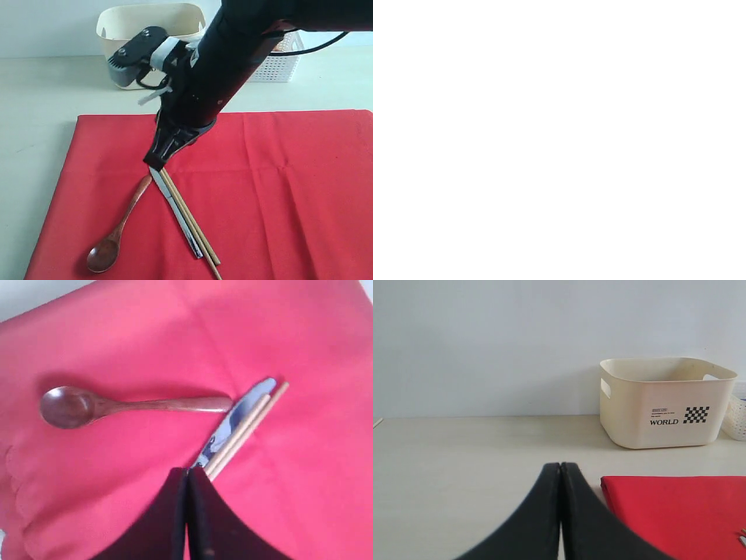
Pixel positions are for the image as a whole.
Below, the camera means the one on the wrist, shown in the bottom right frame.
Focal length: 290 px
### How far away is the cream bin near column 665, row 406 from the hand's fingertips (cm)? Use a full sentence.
The distance from the fingertips to the cream bin near column 665, row 406 is 44.9 centimeters.

